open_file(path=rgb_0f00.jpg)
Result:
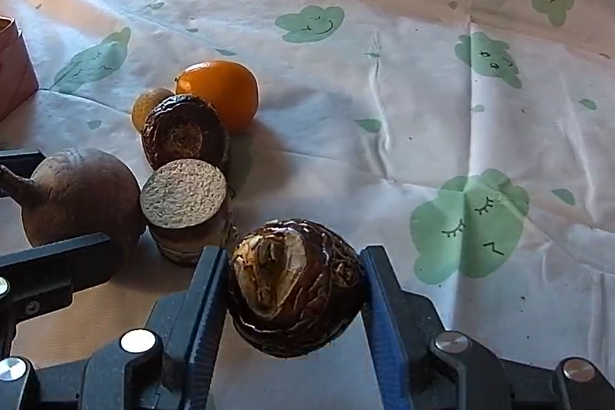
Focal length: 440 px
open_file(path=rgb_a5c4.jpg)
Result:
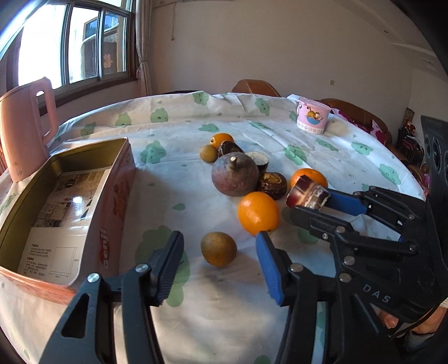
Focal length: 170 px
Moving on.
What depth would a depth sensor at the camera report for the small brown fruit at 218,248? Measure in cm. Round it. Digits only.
11
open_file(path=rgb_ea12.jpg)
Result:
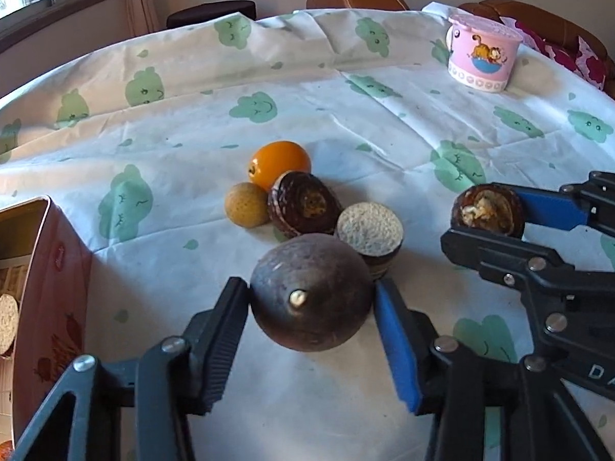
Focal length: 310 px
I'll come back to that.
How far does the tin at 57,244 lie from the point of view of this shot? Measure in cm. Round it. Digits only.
12
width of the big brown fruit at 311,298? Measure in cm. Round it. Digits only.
5
